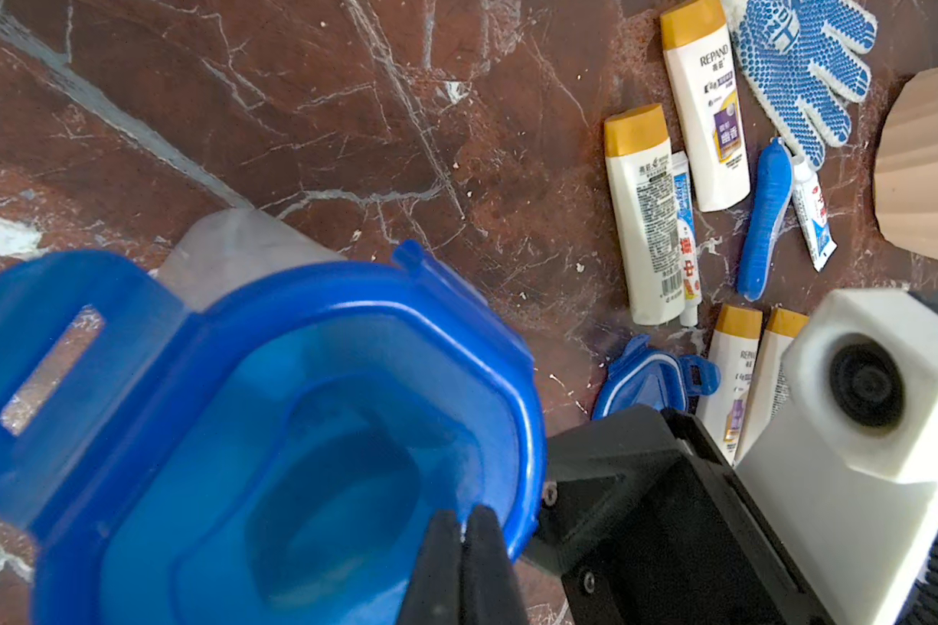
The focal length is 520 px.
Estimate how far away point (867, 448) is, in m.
0.116
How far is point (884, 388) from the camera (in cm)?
11.4
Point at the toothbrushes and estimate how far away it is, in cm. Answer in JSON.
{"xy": [764, 218], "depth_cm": 36.9}
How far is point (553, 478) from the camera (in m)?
0.147
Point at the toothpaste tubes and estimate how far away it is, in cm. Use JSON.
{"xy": [814, 209], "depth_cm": 39.4}
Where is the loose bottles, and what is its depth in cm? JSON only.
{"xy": [706, 105], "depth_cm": 30.1}
